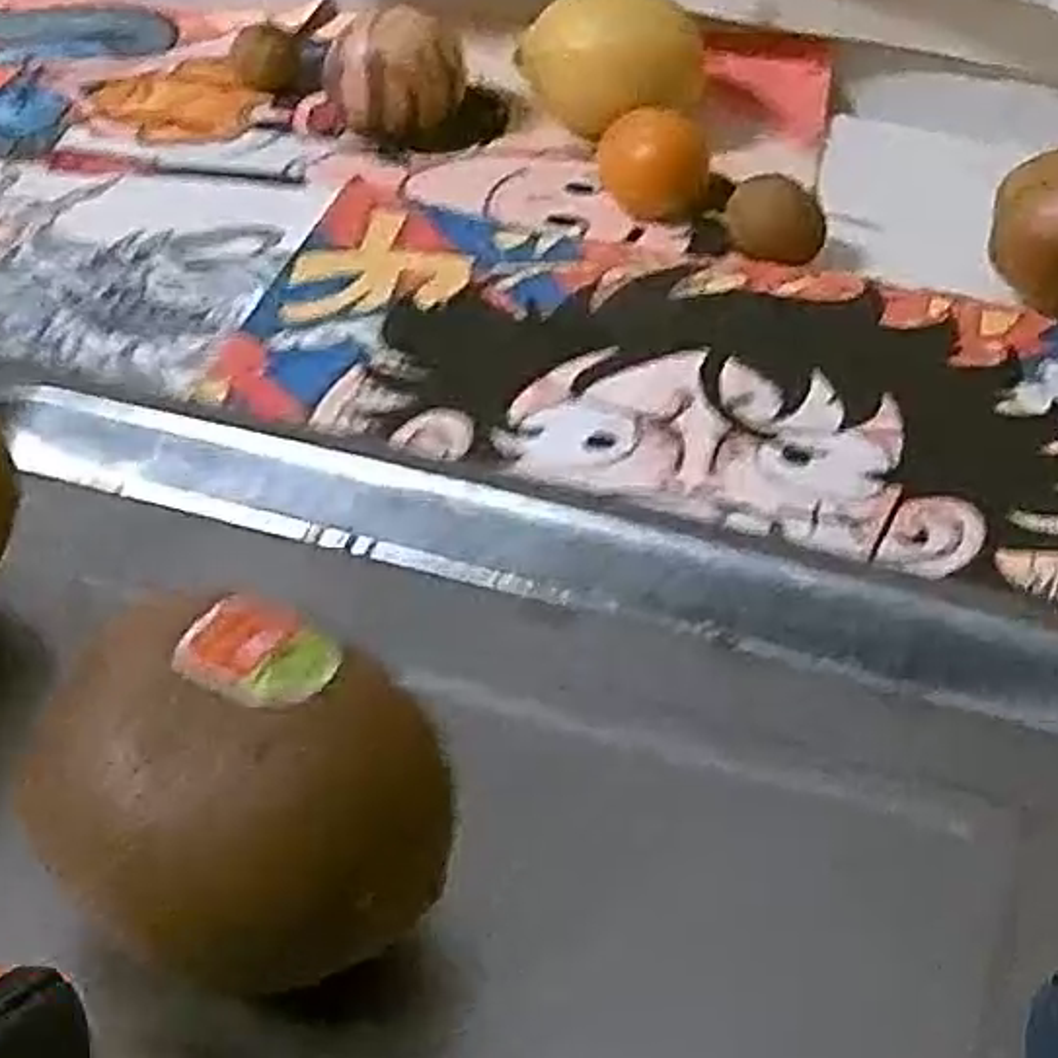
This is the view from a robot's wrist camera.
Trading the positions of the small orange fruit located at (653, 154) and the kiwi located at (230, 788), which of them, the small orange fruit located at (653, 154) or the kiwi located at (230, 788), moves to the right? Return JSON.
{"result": "the kiwi"}
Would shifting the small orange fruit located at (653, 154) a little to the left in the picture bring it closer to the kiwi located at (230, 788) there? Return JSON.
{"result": "yes"}
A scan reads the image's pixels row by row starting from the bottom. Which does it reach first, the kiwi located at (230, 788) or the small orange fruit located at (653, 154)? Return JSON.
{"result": "the kiwi"}
